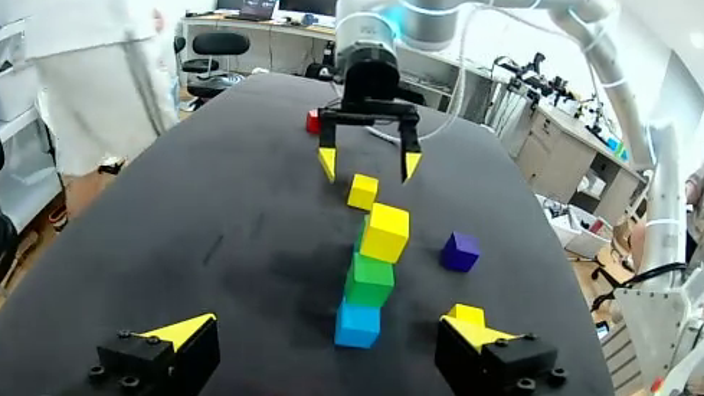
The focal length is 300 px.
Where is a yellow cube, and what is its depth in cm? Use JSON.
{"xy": [385, 239], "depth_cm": 21.9}
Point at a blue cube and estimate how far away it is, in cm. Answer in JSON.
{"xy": [359, 321], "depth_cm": 22.0}
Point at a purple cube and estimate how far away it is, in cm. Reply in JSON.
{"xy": [461, 252], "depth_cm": 30.5}
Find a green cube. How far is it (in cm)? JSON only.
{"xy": [372, 278], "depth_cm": 21.7}
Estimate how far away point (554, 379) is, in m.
0.053
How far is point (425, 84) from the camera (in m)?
2.531
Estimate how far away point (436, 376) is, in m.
0.220
